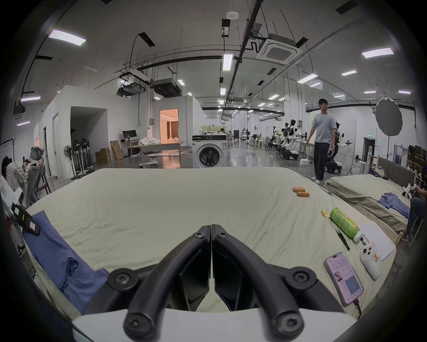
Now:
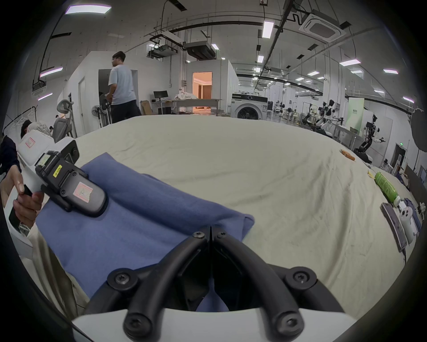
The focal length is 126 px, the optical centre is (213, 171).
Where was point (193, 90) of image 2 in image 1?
[161, 127]
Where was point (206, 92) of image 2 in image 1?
[174, 128]
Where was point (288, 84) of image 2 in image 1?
[251, 111]
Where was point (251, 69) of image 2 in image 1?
[216, 101]
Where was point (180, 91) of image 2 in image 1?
[148, 130]
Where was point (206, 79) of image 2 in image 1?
[172, 115]
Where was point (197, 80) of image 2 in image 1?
[164, 116]
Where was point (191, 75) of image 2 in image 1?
[158, 113]
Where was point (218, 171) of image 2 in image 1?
[146, 259]
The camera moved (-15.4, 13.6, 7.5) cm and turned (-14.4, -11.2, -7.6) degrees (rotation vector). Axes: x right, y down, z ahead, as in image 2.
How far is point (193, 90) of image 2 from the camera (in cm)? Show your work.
Same point in image 1: (161, 127)
Lens distortion: too large to triangulate
Depth ~ 624.2 cm
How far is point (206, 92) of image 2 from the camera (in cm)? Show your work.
Same point in image 1: (174, 128)
Lens distortion: too large to triangulate
Depth ~ 657.5 cm
